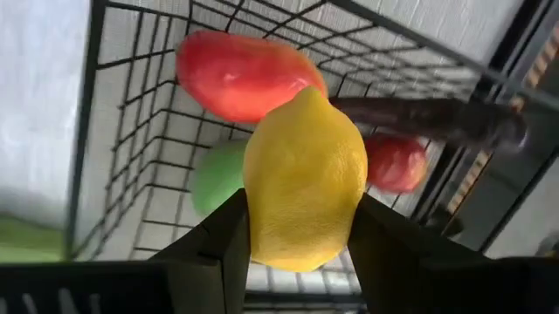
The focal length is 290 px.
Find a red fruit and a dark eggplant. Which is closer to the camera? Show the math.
Red fruit: pixel (240, 74), depth ~ 18.7 cm
Dark eggplant: pixel (437, 118), depth ~ 21.0 cm
Depths: 18.7 < 21.0
Answer: red fruit
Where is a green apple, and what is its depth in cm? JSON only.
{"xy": [218, 174], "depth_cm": 21.1}
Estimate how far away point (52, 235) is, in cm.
25.4
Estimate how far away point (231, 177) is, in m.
0.21
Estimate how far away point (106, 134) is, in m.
0.24
